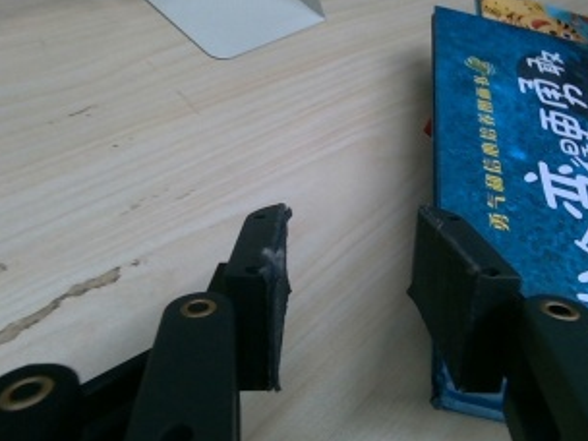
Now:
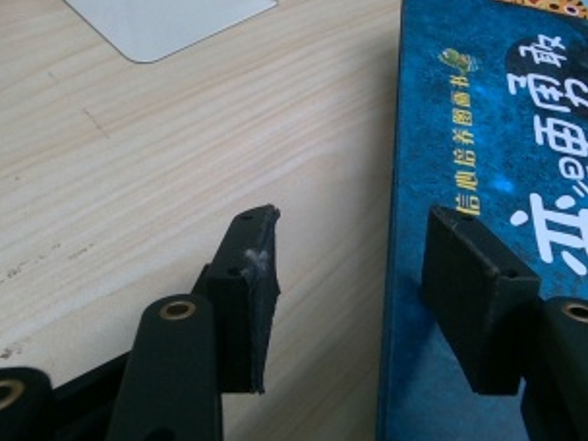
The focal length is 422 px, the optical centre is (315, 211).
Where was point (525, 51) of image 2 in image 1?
[531, 62]
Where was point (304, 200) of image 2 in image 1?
[355, 170]
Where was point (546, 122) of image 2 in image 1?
[549, 114]
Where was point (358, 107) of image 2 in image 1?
[394, 104]
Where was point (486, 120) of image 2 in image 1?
[503, 109]
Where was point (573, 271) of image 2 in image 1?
[572, 215]
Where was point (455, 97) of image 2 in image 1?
[479, 91]
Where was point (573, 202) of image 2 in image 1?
[571, 169]
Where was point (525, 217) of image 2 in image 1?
[535, 177]
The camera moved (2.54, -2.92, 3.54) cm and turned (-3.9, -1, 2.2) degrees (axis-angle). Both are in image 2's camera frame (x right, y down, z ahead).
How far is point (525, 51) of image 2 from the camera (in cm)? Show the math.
Match in image 1: (531, 62)
Lens distortion: small
Without the rotation = (531, 62) rotated by (3.9, 1, -2.2) degrees = (540, 19)
Parallax in y = 19 - 51 = -32 px
Pixels from centre = 19 - 211 = -192 px
Depth = (focal length * move down - pixels from centre * move ahead) / parallax = (422 * (-2.92) - (-192) * 3.54) / (-32) = (-1232.24 - (-679.68)) / (-32) = -552.56 / (-32) = 17.3 cm
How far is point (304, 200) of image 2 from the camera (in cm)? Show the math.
Match in image 1: (355, 170)
Lens distortion: small
Without the rotation = (355, 170) rotated by (3.9, 1, -2.2) degrees = (361, 139)
Parallax in y = 139 - 200 = -61 px
Pixels from centre = 139 - 211 = -72 px
Depth = (focal length * move down - pixels from centre * move ahead) / parallax = (422 * (-2.92) - (-72) * 3.54) / (-61) = (-1232.24 - (-254.88)) / (-61) = -977.36 / (-61) = 16.0 cm
